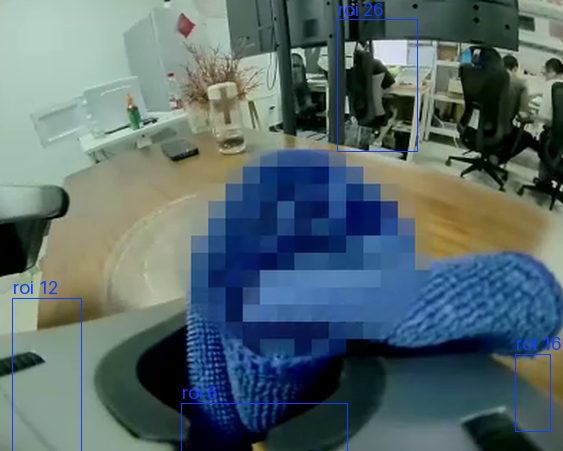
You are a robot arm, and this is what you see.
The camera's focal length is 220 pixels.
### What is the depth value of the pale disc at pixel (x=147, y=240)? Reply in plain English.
The pale disc at pixel (x=147, y=240) has a depth from the camera of 0.250 m.

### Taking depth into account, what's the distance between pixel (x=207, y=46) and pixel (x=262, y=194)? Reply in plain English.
The real-world distance between pixel (x=207, y=46) and pixel (x=262, y=194) is approximately 1.977 m.

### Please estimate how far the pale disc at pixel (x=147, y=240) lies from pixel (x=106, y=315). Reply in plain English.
The estimated distance from pixel (x=106, y=315) to the pale disc at pixel (x=147, y=240) is 0.107 m.

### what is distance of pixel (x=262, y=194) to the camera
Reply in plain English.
The depth at pixel (x=262, y=194) is 0.094 m.

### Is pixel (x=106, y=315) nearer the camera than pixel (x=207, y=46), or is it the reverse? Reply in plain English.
Pixel (x=106, y=315) and pixel (x=207, y=46) differ in depth, and the closer of them is pixel (x=106, y=315).

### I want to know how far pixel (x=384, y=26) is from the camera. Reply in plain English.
The camera's distance to pixel (x=384, y=26) comes out to 0.422 m.

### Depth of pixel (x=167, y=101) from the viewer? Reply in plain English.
In this image, the depth of pixel (x=167, y=101) is roughly 1.301 m.

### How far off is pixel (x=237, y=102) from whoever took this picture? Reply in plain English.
Looking through the camera, pixel (x=237, y=102) is about 0.421 m away.

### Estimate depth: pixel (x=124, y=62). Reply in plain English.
In this image, the depth of pixel (x=124, y=62) is roughly 1.230 m.

